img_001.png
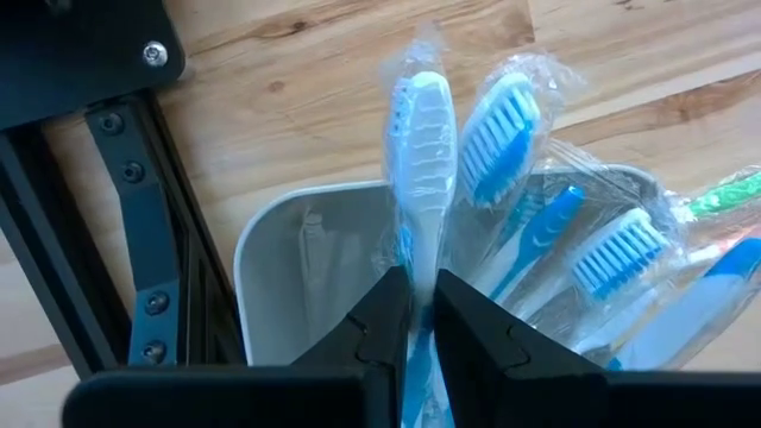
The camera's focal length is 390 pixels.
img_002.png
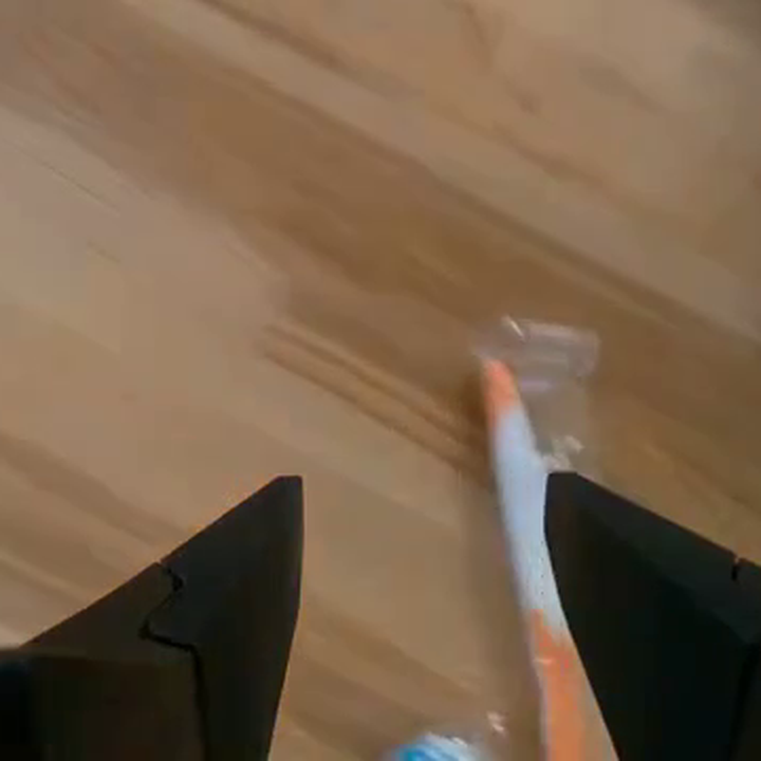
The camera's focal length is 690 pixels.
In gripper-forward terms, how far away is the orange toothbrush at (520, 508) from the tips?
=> 2.1 in.
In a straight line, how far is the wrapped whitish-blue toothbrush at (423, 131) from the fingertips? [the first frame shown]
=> 1.7 in.
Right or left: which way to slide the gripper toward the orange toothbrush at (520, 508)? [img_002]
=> Right.
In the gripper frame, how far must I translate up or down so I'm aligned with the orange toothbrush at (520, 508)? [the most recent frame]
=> Down 1.4 in.
